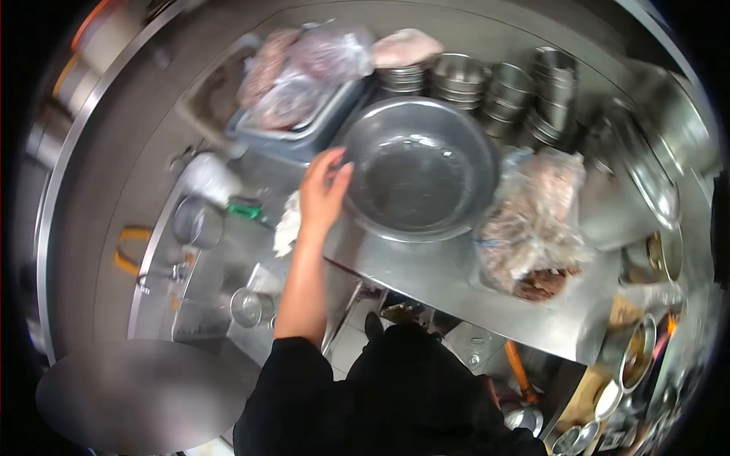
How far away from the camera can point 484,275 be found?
41.8cm

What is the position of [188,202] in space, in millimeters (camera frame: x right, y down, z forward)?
(-694, -105, 663)

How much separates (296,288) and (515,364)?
47.38 inches

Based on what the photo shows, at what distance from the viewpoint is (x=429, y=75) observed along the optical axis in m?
0.509

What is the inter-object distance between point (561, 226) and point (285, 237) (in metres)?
0.660

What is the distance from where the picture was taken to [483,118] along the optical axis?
2.057 feet

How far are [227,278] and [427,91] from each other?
110.0cm

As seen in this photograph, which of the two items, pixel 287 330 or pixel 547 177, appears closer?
pixel 287 330

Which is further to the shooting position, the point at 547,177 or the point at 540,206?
the point at 547,177

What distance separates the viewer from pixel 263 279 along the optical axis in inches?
40.52

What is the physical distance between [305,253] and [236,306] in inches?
30.31

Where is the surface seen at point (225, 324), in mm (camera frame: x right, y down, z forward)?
(-710, 447, 885)

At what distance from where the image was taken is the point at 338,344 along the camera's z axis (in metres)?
1.365

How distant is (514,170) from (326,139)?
1.582 ft

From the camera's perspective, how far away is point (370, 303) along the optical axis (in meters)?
1.400

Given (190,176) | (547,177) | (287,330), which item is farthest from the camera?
(190,176)

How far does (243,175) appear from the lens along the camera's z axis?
2.382 ft

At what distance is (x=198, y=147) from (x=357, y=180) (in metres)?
0.605

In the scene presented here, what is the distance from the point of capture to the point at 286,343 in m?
0.337

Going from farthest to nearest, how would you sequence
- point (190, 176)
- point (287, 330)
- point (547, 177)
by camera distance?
point (190, 176), point (547, 177), point (287, 330)

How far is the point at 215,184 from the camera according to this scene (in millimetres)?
591

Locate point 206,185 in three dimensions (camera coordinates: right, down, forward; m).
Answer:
(-0.511, -0.138, 0.569)
